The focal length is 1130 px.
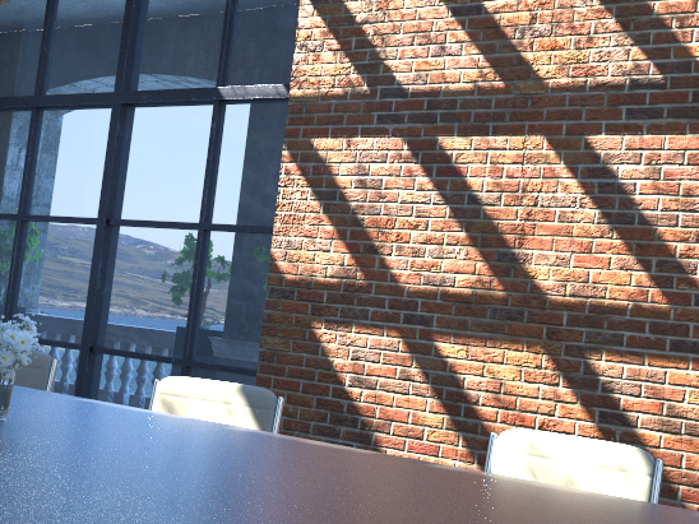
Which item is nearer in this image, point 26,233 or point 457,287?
point 457,287

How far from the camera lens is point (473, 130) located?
17.6ft

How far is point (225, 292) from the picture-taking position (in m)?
6.78

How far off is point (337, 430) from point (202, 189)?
206cm

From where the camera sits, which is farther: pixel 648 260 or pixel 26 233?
pixel 26 233

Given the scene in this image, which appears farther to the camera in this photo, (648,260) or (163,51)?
(163,51)

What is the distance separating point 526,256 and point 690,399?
38.2 inches

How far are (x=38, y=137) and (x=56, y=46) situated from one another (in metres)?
0.65

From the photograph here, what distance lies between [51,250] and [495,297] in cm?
371

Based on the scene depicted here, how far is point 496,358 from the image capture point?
203 inches

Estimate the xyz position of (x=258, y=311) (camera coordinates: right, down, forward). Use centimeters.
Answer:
(-53, 29, 662)

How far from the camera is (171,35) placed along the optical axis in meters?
7.30

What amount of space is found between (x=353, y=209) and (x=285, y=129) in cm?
115

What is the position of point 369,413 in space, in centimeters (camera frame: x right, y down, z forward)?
(10, 74, 552)

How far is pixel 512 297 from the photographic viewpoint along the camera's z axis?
5.15 m

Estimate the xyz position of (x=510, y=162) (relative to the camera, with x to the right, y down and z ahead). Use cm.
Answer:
(75, -46, 523)

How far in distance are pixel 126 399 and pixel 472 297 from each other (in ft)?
9.26

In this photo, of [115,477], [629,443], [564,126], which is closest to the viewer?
[115,477]

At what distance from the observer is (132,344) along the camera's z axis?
283 inches

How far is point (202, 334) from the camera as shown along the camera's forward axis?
685 cm

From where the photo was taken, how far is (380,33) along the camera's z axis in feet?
18.8

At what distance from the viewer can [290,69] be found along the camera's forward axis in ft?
21.9

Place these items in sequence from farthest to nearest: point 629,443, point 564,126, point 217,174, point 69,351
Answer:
point 69,351 → point 217,174 → point 564,126 → point 629,443
